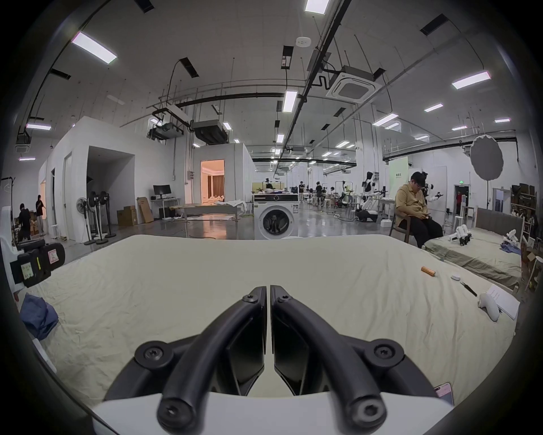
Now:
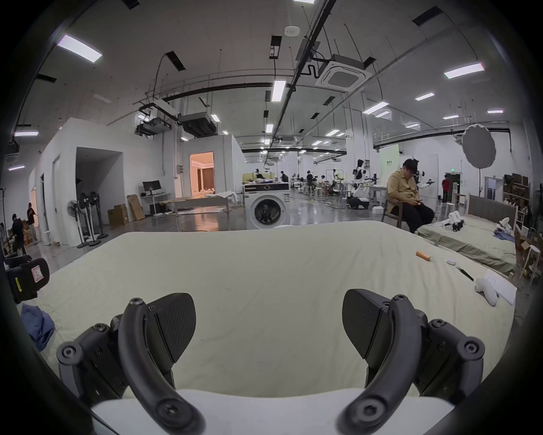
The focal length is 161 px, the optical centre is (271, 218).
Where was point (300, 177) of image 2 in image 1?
[309, 188]
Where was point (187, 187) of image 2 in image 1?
[197, 194]
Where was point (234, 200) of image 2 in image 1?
[243, 209]
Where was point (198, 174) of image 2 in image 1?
[208, 181]
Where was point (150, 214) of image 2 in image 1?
[159, 218]
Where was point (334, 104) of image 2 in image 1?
[344, 115]
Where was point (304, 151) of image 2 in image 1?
[314, 162]
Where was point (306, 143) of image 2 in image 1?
[316, 154]
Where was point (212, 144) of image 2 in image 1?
[223, 152]
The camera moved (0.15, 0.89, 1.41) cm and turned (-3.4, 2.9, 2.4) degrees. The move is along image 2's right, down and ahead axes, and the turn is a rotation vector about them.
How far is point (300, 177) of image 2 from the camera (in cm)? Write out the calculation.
In image 1: (309, 188)
Lens distortion: small
Corrected for the turn = (309, 188) rotated by (3.4, -2.9, -2.4) degrees = (299, 177)
Shift in x = 299 − 300 = -1 px, too small to triangulate
Estimated depth ≈ 775.6 cm
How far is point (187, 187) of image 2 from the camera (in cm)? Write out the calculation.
In image 1: (197, 194)
Lens distortion: too large to triangulate
Estimated depth ≈ 631.5 cm
